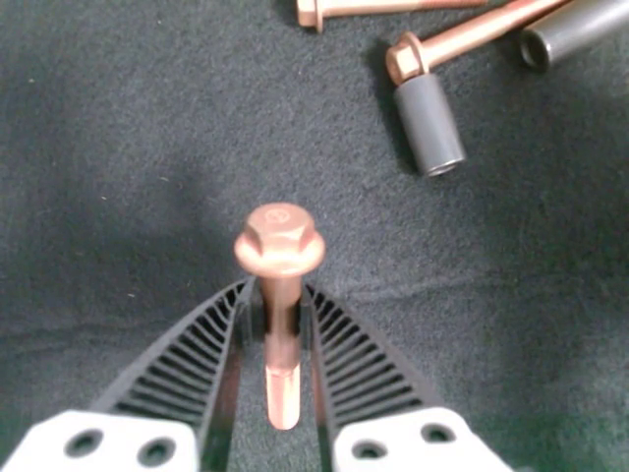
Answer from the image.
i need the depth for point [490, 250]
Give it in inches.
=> 6.6 in.
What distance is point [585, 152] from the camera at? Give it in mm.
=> 170 mm, roughly.
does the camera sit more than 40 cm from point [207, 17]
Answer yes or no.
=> no
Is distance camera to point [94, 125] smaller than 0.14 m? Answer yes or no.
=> no
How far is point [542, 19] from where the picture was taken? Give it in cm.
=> 16.3 cm.
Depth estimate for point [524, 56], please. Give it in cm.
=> It's 17.1 cm away.
